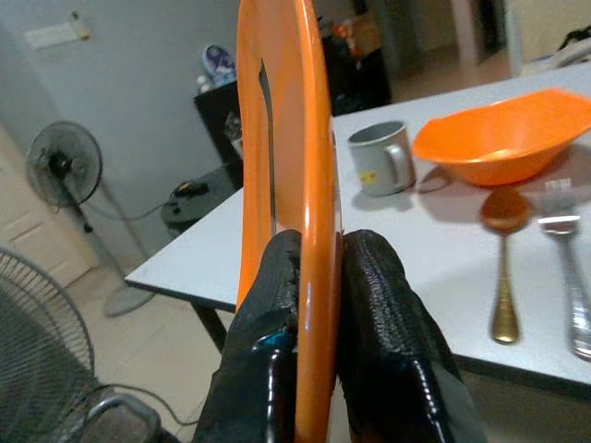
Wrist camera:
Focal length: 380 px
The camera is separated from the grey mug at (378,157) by 18.1 in.
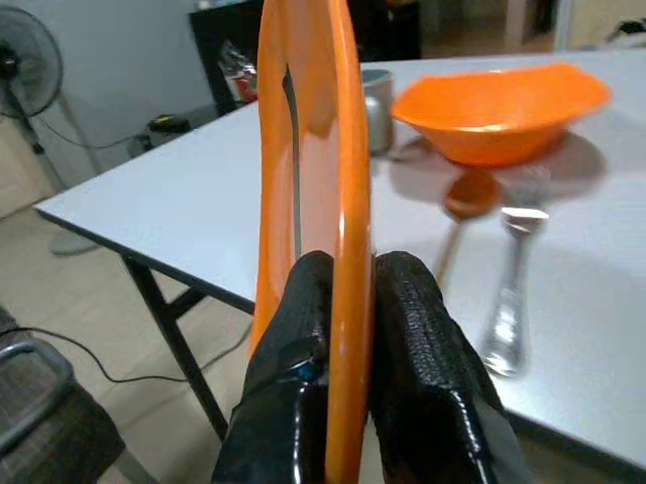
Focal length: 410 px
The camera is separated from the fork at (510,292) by 9.5 in.
